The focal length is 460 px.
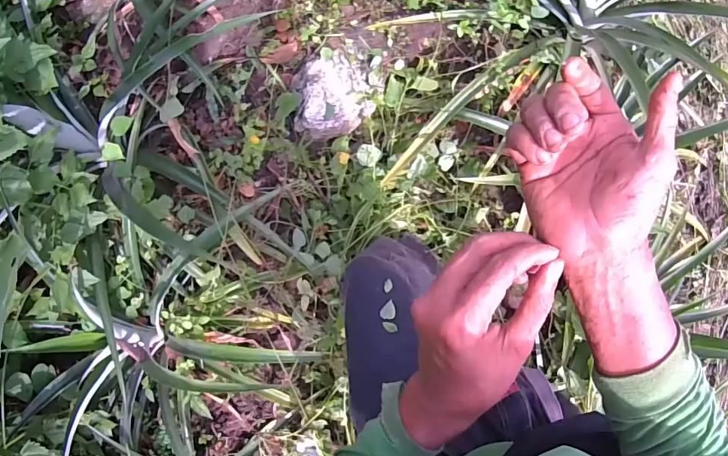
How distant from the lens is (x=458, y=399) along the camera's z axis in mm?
284

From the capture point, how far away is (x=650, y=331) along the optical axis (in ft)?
0.86

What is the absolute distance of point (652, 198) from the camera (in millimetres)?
240

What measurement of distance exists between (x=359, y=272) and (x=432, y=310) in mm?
454

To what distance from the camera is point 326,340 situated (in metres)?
0.92

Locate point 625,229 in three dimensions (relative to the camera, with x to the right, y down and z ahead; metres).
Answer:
(0.157, -0.003, 0.249)

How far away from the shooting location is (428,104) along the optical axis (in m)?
1.07

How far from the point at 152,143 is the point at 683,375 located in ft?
3.85

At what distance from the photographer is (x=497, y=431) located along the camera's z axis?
57.7 centimetres

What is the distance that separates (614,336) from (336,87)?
0.85 m

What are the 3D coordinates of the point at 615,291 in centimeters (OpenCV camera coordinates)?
(16.2, 3.8, 26.6)

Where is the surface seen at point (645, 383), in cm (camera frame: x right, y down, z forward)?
(19.7, 10.8, 26.9)

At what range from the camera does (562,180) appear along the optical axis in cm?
29.1

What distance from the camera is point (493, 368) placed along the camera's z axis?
269 millimetres

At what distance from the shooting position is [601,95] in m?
0.28
